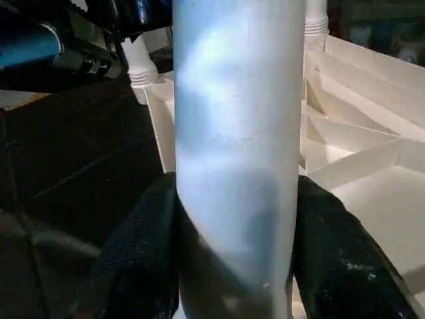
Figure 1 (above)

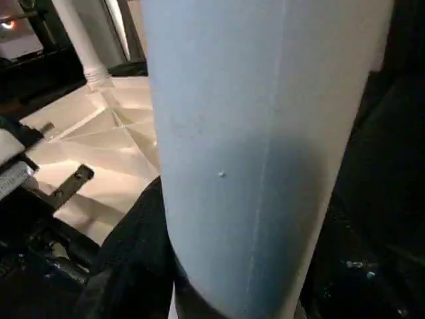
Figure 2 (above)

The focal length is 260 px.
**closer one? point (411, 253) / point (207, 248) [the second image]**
point (207, 248)

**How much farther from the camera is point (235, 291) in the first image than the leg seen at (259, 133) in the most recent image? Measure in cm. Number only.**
2.8

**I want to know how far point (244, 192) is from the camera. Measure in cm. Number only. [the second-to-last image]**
7.2

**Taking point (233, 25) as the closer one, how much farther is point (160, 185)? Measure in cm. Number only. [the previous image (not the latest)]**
2.2

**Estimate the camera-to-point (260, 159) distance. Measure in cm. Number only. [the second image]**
5.1

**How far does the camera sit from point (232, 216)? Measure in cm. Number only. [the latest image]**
5.8

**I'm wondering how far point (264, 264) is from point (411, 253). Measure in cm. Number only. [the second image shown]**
26.0

